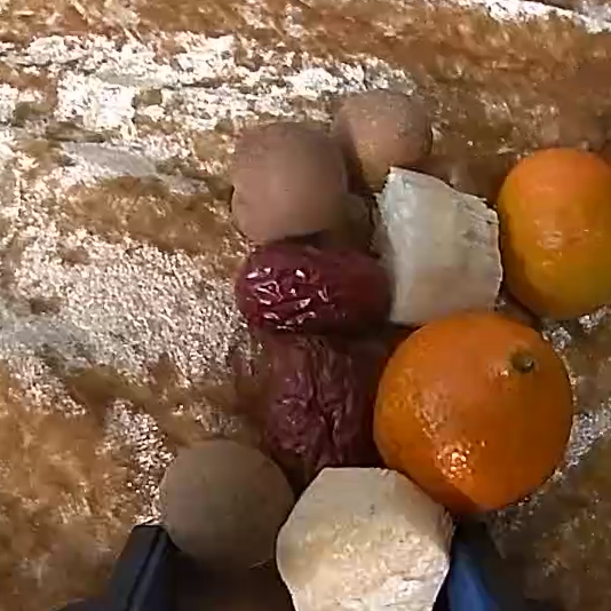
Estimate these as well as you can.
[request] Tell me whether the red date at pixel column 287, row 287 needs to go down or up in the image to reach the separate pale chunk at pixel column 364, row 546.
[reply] down
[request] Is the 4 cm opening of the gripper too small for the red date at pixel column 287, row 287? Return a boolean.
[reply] false
